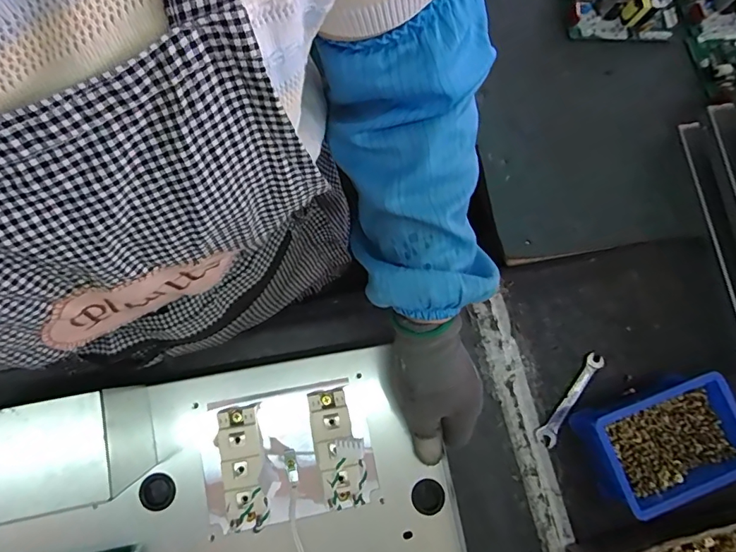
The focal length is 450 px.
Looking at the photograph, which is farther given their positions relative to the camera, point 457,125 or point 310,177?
point 457,125

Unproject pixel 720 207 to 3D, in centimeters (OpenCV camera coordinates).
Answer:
(41.3, -8.2, 58.8)

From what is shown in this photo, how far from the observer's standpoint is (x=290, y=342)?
48.4 centimetres

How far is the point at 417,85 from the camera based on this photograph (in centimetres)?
27.3

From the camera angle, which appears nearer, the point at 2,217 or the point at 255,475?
the point at 2,217

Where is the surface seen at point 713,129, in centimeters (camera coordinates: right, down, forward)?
(40.4, -17.3, 58.5)

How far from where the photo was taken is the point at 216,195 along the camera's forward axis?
7.47 inches

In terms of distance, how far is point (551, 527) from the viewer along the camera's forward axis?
0.505 metres

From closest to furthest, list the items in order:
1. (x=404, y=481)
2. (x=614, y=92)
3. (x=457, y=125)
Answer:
(x=457, y=125) → (x=404, y=481) → (x=614, y=92)

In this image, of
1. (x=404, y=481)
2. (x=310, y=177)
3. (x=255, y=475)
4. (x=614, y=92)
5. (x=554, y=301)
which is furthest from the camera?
(x=614, y=92)

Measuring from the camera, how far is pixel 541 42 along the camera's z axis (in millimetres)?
628

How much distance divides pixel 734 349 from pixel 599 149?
11.02 inches

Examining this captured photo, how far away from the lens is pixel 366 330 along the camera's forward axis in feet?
1.632

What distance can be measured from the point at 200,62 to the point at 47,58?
0.047m

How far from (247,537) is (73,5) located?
1.321 feet

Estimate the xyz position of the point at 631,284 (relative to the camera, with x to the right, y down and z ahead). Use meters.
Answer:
(0.306, 0.010, 0.573)

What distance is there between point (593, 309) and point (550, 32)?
371mm

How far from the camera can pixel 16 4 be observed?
12.1cm

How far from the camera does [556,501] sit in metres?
0.511

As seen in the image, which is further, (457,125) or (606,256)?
(606,256)

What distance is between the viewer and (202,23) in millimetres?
143

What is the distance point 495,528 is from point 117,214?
491 millimetres

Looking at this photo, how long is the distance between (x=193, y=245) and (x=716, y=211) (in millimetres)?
630
